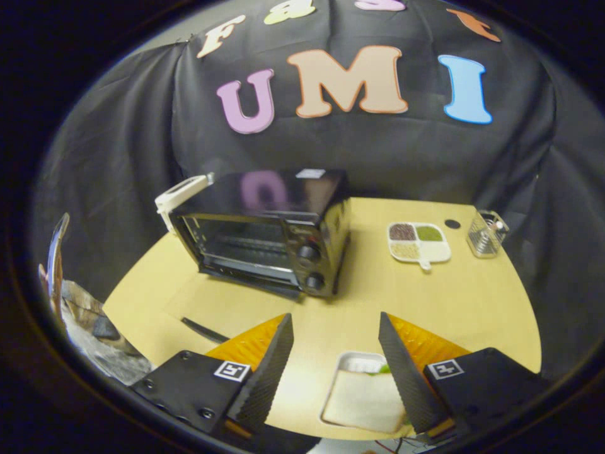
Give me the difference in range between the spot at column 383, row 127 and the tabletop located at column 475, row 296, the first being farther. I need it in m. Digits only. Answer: 0.261
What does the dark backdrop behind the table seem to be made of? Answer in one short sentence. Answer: It seems to be made of black fabric.
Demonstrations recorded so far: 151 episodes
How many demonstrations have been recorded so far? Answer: 151 episodes
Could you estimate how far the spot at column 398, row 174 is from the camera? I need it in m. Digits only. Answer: 0.625
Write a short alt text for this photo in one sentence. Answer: A robot gripper reaches over a table with a toaster oven and food, in front of a backdrop with colorful letters.
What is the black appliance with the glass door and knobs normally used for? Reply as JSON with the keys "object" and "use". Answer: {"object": "toaster oven", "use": "toasting, baking or reheating food"}
